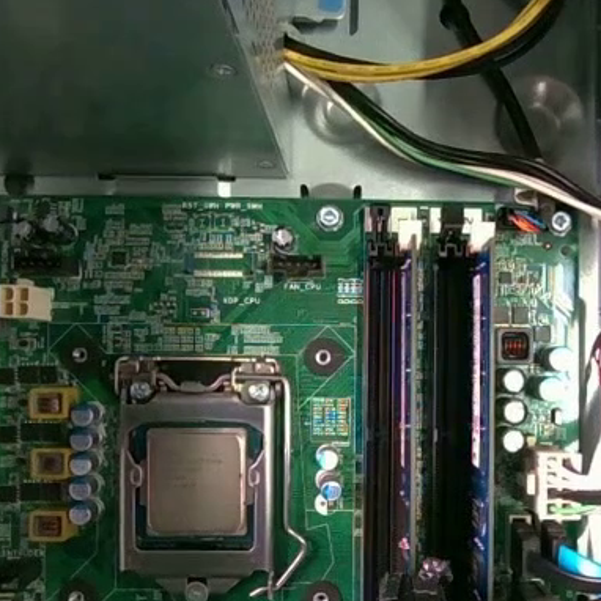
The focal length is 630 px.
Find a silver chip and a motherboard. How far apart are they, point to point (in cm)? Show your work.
Silver chip: at (195, 466), depth ≈ 18.7 cm
Motherboard: at (172, 422), depth ≈ 18.8 cm
Offset across the image ≈ 1.5 cm
Depth offset = 18.8 − 18.7 = 0.1 cm
Distance = √(offset across the image² + depth offset²) = √(1.5² + 0.1²) = 1.5 cm
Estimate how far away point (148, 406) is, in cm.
18.8
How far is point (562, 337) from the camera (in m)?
0.196
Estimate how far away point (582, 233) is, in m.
0.203
